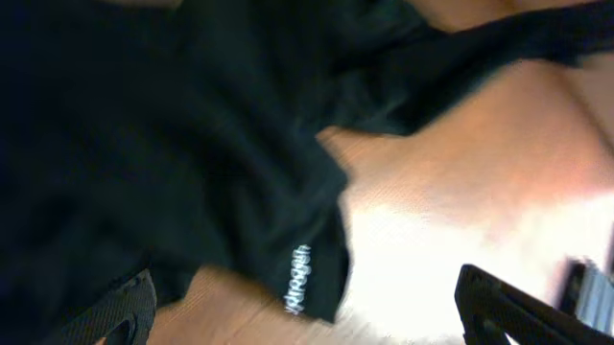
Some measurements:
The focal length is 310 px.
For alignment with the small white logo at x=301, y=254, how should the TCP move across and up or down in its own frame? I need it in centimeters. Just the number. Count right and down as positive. (-0.4, 7.4)
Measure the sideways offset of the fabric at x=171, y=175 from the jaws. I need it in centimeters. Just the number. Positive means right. -8.3
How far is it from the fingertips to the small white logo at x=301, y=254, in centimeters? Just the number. 12.3
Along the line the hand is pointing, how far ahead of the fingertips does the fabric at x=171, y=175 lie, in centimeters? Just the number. 9.9
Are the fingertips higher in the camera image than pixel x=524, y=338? yes
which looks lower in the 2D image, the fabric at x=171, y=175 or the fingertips the fingertips
